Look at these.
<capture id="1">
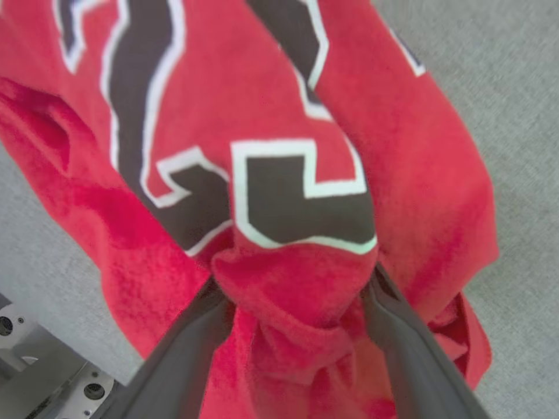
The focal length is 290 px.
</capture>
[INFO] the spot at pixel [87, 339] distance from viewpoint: 14.2 centimeters
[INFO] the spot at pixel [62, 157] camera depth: 11.1 centimeters
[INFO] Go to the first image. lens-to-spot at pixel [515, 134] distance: 11.6 centimeters
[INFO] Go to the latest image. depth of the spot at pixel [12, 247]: 13.0 centimeters
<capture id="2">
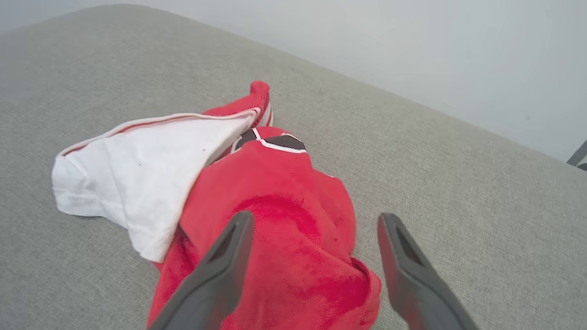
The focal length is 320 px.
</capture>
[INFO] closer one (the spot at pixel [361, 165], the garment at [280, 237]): the garment at [280, 237]
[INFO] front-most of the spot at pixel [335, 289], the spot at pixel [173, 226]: the spot at pixel [335, 289]
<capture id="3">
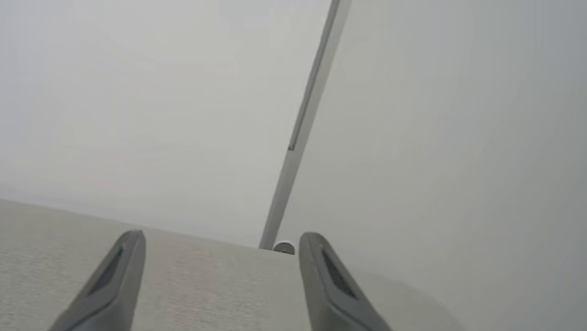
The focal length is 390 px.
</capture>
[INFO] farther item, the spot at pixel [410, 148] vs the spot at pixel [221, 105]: the spot at pixel [410, 148]
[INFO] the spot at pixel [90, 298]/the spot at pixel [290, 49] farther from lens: the spot at pixel [290, 49]
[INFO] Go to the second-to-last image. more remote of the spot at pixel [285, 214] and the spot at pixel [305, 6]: the spot at pixel [305, 6]
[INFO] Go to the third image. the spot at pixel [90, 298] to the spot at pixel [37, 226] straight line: 37.4 centimeters
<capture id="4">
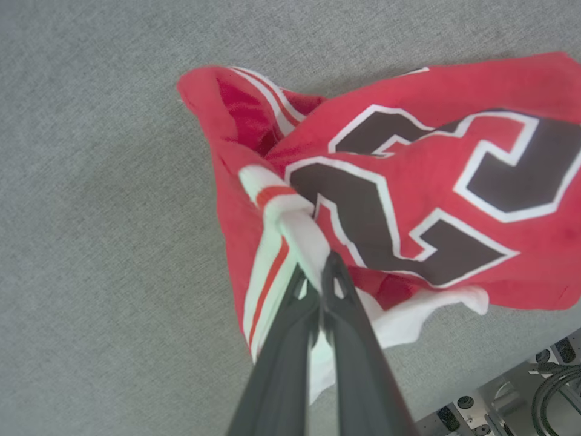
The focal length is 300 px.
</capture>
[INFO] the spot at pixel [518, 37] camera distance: 14.5 centimeters
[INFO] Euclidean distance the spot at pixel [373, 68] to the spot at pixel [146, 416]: 30.0 centimeters
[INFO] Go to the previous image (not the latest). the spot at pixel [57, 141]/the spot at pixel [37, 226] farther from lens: the spot at pixel [57, 141]
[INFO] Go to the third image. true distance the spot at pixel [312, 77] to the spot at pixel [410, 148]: 21.0 centimeters
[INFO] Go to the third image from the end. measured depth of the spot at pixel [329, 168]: 29.5 centimeters
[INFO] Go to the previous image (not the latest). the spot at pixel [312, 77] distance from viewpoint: 62.5 centimeters
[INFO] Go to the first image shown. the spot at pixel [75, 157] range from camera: 11.1 centimeters
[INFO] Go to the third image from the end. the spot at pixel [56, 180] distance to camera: 23.2 centimeters
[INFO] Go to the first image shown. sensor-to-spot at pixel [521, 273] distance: 12.6 centimeters
